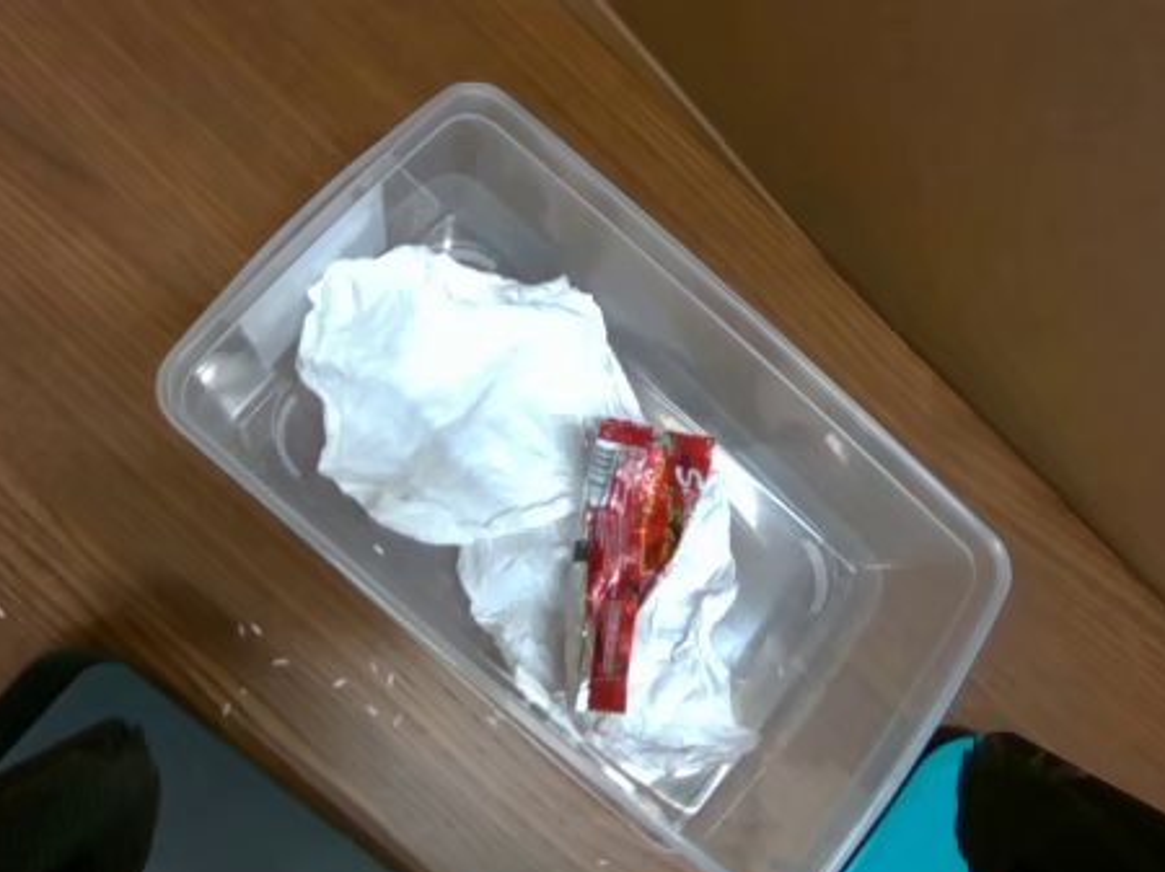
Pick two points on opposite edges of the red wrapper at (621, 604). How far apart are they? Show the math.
Actual size: about 13.3 cm
Edge pixels: (600, 709), (656, 430)
Size in pixels = sqrt((656 - 600)^2 + (709 - 430)^2) = 285 px
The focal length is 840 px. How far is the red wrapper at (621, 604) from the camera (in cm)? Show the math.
Distance from the camera = focal length * actual size / size in pixels = 840 * 13.3 / 285 = 39.2 cm
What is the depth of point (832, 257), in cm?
49.1
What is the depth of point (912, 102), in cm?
38.9
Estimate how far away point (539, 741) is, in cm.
40.8
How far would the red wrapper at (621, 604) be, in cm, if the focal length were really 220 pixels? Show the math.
Distance from the camera = focal length * actual size / size in pixels = 220 * 13.3 / 285 = 10.3 cm
